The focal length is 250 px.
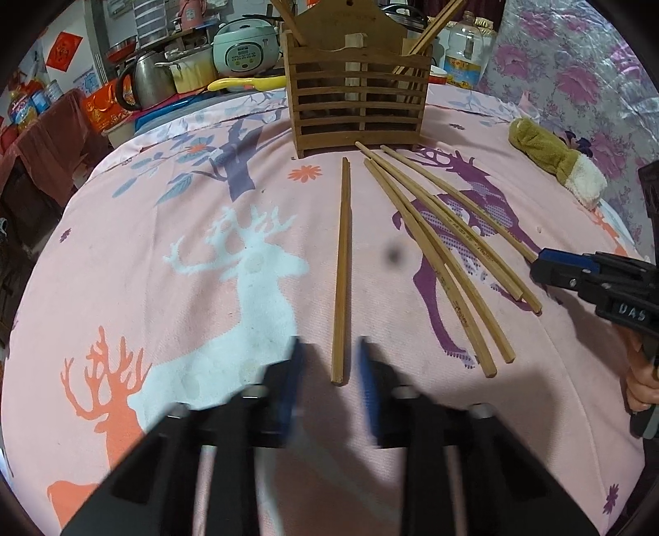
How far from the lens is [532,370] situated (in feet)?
0.373

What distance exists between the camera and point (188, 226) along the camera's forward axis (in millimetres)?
177

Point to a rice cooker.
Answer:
(242, 51)

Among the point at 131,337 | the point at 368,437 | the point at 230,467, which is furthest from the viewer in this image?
the point at 131,337

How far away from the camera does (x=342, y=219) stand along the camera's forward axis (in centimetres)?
17.9

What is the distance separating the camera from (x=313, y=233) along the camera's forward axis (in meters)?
0.172

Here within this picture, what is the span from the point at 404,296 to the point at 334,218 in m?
0.077

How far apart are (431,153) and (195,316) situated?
0.286 m

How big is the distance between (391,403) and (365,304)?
0.072 m

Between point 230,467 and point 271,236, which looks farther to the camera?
point 271,236

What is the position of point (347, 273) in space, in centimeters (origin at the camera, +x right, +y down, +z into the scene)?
(1.0, -0.5, 15.3)

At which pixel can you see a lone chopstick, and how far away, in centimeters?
[342,264], 15.7 centimeters

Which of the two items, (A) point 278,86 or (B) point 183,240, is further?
(A) point 278,86

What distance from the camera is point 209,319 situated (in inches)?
5.27

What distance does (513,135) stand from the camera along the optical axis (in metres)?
0.286

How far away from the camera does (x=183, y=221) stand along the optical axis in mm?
180

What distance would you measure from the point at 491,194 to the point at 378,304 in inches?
7.10

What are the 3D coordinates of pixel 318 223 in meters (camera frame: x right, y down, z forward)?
(-0.009, -0.041, 0.177)

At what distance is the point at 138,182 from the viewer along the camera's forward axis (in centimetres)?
23.1

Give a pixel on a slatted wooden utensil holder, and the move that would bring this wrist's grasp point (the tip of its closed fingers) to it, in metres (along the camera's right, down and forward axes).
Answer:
(358,103), offset (0.028, -0.209, 0.073)
